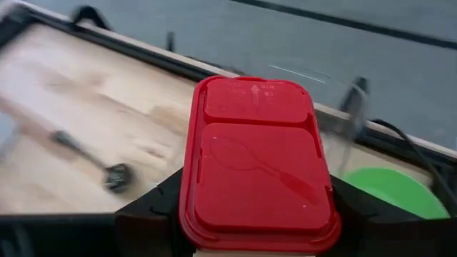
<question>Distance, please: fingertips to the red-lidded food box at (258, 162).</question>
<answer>3.9 cm</answer>
